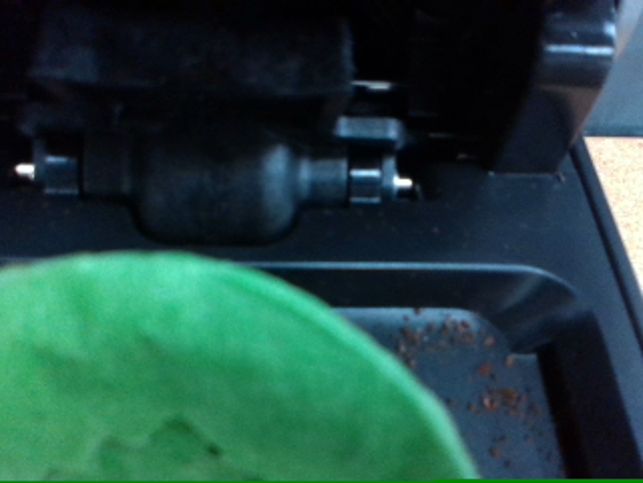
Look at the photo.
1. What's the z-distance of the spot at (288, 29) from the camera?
That's 0.064 meters.
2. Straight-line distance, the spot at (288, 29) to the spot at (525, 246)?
Looks like 0.047 meters.
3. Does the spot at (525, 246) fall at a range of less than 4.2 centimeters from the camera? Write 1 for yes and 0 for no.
0
